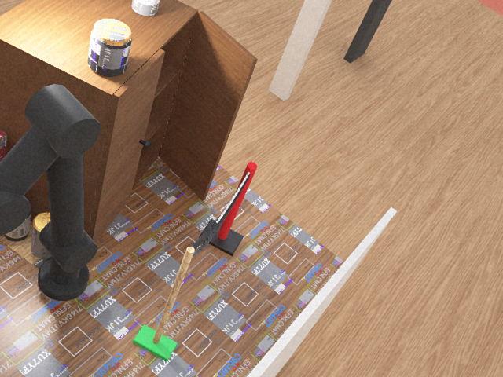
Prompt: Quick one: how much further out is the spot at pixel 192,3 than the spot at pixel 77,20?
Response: 7.8 ft.

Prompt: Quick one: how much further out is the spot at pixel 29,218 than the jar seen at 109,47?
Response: 1.1 ft.

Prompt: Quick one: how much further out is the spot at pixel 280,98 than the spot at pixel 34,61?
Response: 6.9 ft.

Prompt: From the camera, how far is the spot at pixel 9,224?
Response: 3.8 ft.

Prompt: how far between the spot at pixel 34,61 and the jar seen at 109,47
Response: 0.6 ft.

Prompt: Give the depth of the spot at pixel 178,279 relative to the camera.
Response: 4.3 ft.

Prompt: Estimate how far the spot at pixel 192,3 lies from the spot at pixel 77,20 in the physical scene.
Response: 8.2 ft.

